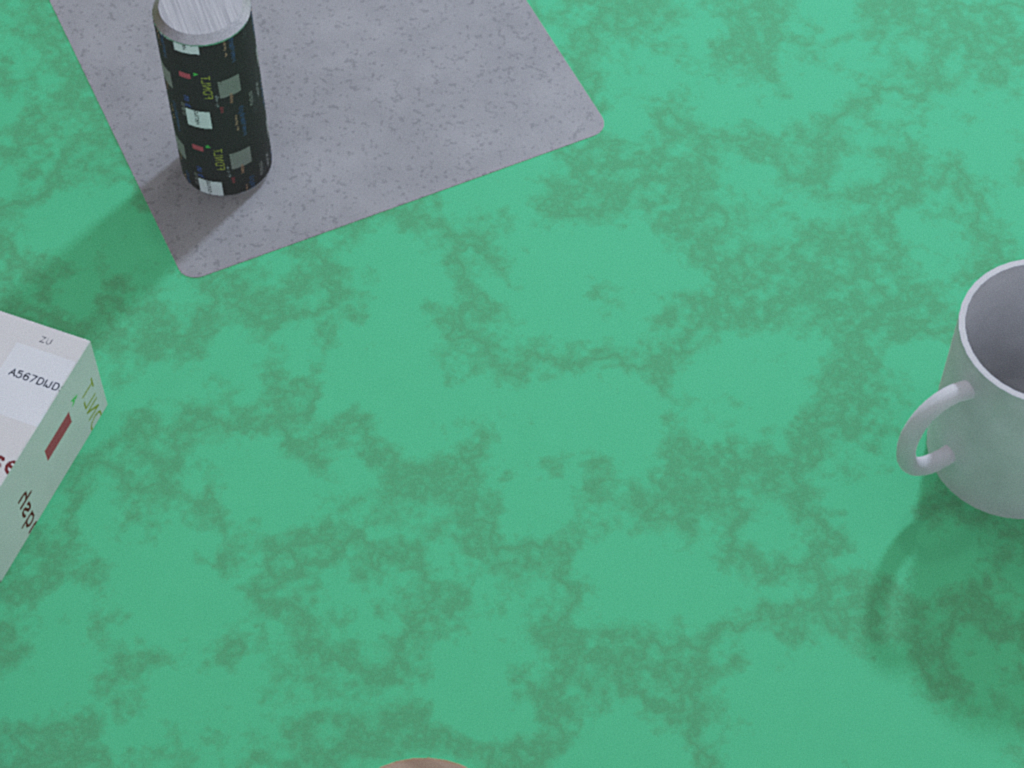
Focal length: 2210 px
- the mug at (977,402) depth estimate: 3.6 feet
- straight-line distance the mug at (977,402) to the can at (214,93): 1.4 feet
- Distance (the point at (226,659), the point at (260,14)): 1.5 feet
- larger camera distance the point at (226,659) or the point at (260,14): the point at (260,14)
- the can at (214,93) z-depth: 4.0 feet
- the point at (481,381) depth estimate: 4.0 feet
